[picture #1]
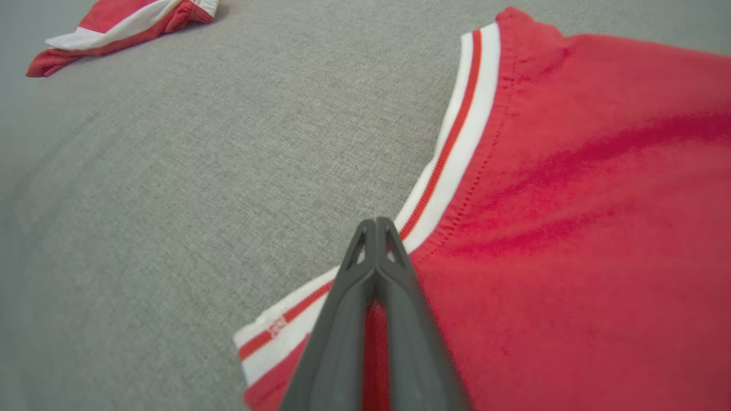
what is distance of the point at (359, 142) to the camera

5.3 inches

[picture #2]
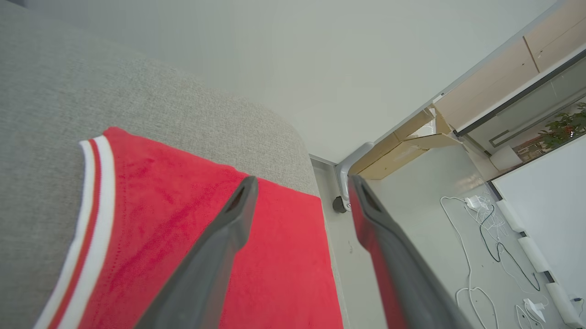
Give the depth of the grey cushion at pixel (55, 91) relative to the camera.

6.7 inches

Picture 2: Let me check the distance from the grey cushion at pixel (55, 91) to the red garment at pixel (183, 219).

5.7 inches

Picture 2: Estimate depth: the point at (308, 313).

7.8 inches

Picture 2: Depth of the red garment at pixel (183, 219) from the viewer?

6.9 inches

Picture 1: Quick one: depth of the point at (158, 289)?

4.7 inches

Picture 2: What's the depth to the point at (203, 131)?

9.5 inches

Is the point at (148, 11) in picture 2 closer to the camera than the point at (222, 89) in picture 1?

No

